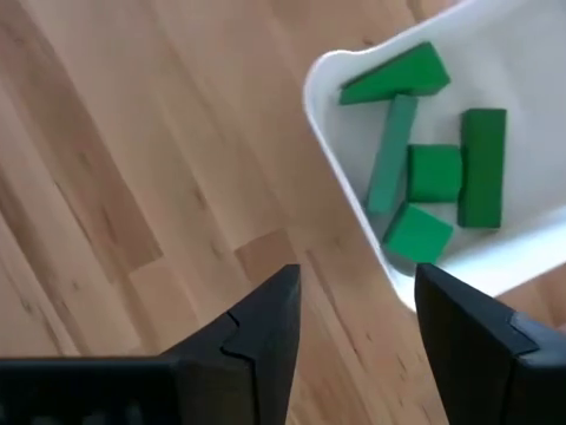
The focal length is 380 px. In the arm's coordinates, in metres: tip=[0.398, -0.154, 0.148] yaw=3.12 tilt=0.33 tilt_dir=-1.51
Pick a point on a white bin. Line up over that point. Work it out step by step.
White bin: at (554, 237)
Spot straight below the gripper: (347, 233)
Offset right in the picture ≈ 0.113 m
Offset up in the picture ≈ 0.001 m
Picture right, in the arm's axes = (cos(yaw), sin(yaw)) = (cos(3.12), sin(3.12)) = (-1.000, 0.022)
Picture up, in the arm's axes = (-sin(yaw), cos(yaw)) = (-0.022, -1.000)
Move = offset right × picture right + offset up × picture up = 0.113 × (-1.000, 0.022) + 0.001 × (-0.022, -1.000) = (-0.113, 0.001) m
Goal = tip + move = (0.398, -0.154) + (-0.113, 0.001) = (0.285, -0.153) m
Distance to move = √((-0.113)² + 0.001²) = 0.113 m
Lined up to begin with (within 0.02 m)? 0.113 ≥ 0.02, so no
